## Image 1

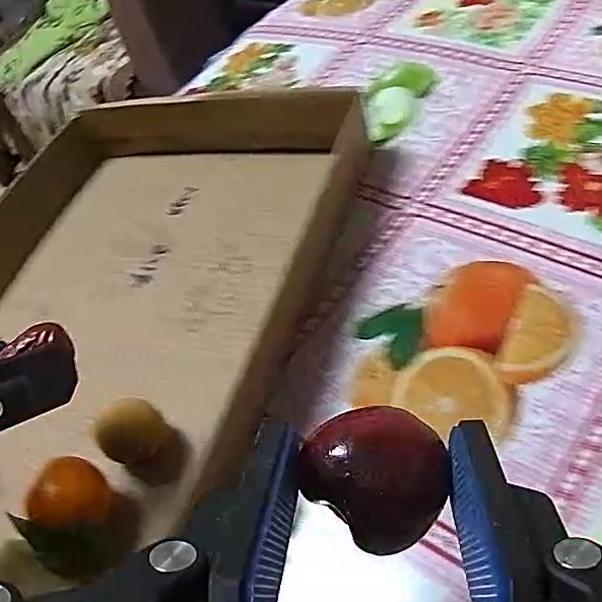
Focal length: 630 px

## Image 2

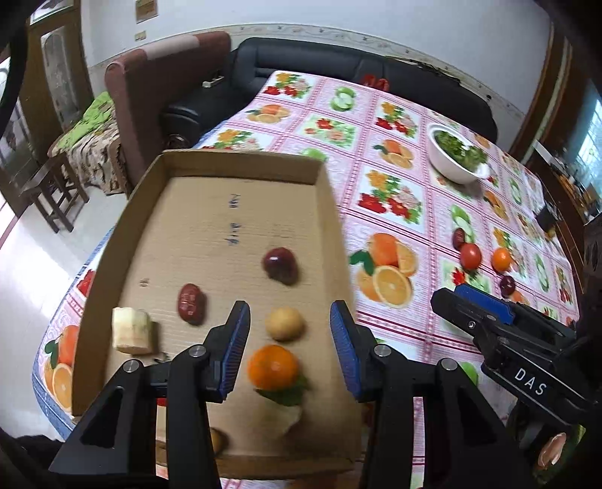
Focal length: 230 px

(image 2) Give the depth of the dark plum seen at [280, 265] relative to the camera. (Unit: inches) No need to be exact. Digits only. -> 7
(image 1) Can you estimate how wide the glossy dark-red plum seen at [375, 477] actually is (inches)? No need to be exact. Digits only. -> 1
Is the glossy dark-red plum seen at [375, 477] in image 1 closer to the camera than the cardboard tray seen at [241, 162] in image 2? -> Yes
